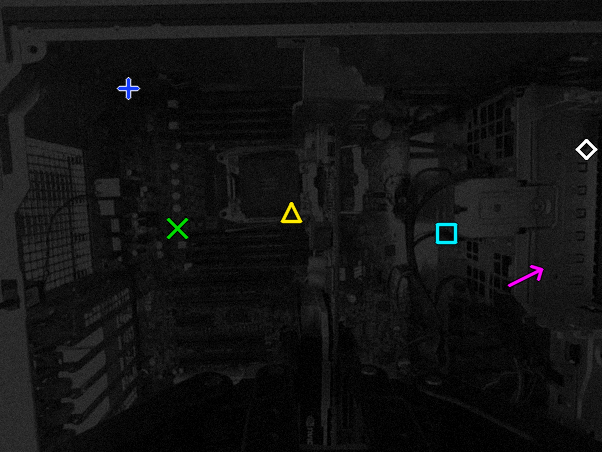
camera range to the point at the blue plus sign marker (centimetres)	32.2
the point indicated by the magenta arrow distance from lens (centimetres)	30.8
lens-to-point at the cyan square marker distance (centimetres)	39.2
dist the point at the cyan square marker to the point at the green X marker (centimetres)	27.9
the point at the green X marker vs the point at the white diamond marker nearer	point at the white diamond marker
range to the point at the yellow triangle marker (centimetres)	37.3
